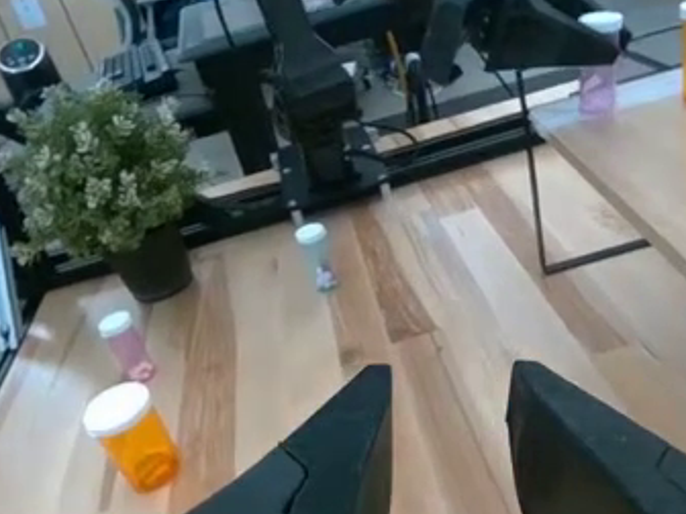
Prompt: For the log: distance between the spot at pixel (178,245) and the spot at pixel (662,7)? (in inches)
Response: 153.8

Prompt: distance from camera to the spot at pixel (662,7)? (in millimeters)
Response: 3699

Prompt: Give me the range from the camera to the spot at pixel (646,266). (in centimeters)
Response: 52.8

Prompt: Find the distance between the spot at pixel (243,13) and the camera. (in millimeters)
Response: 1249

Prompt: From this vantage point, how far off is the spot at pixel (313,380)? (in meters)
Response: 0.521

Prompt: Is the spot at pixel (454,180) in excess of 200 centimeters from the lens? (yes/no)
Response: No.

